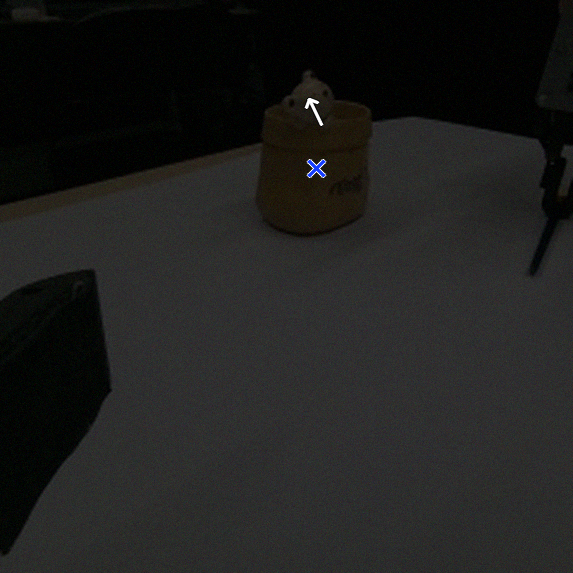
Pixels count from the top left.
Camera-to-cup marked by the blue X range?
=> Somewhere near 0.342 m.
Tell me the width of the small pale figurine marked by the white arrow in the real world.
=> It measures about 0.029 m.
